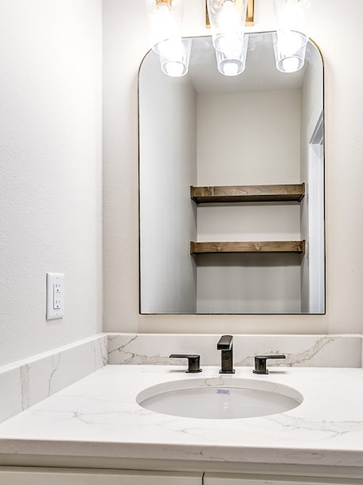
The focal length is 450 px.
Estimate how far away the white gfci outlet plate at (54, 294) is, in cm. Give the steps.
Endpoints: (55, 272), (54, 320)
Physical size: about 12.0 cm
Size in pixels = sqrt((55 - 54)^2 + (320 - 272)^2) = 48 px
Distance from the camera = focal length * physical size / size in pixels = 450 * 12.0 / 48 = 112.5 cm
